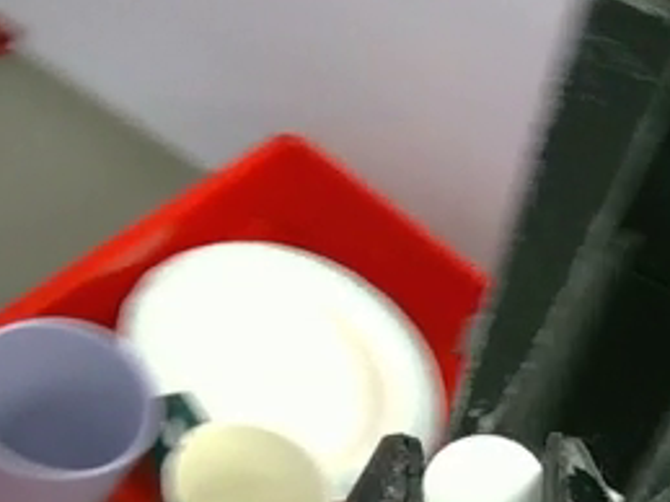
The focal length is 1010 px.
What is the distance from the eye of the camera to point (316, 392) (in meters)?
0.678

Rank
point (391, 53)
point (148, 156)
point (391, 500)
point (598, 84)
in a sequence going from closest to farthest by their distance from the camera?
point (391, 500)
point (598, 84)
point (391, 53)
point (148, 156)

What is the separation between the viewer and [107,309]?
646mm

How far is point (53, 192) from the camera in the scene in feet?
2.475

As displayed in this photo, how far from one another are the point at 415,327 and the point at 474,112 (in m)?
0.169

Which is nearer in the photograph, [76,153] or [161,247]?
[161,247]

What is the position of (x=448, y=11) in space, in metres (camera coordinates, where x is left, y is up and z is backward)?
(-0.081, 0.168, -0.723)

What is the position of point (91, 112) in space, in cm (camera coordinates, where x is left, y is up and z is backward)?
(18.6, 10.6, -83.1)

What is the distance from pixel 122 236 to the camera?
2.117ft

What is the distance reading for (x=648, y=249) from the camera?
0.186m

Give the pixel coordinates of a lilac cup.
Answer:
(32,446)

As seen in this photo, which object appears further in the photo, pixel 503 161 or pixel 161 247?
pixel 503 161

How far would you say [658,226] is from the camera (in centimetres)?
18.3

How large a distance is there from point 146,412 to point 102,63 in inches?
17.64

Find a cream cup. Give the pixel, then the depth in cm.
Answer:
(244, 485), 51.9 cm

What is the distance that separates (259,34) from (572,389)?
2.092ft

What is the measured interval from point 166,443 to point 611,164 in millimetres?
414

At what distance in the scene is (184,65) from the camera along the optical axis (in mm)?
839

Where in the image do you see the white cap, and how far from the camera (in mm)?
(482, 498), 117 mm

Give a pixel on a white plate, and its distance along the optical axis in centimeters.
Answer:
(278,342), 69.4 centimeters

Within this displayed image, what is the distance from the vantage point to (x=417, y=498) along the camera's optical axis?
0.377ft
